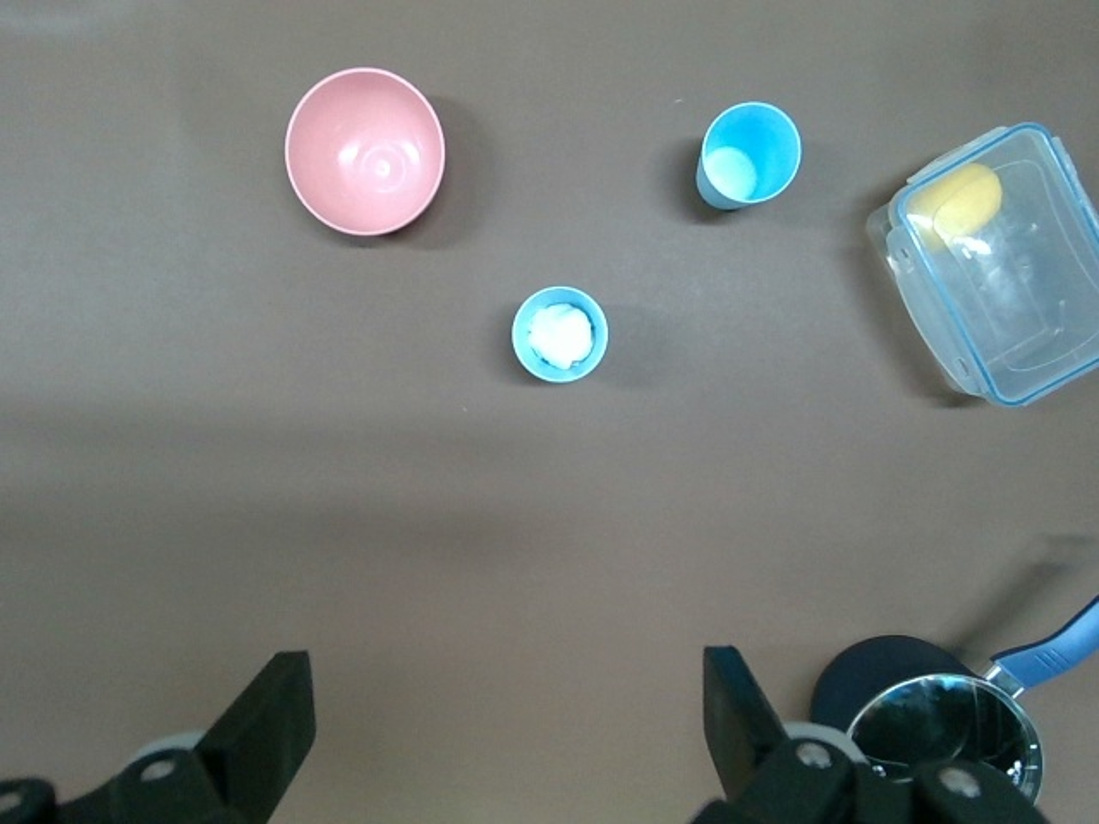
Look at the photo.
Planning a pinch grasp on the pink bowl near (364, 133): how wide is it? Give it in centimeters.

13.1 cm

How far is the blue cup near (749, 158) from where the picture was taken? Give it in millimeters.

577 mm

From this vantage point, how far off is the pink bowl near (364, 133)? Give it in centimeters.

57.9 cm

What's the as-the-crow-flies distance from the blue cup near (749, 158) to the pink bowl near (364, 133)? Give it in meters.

0.337 m

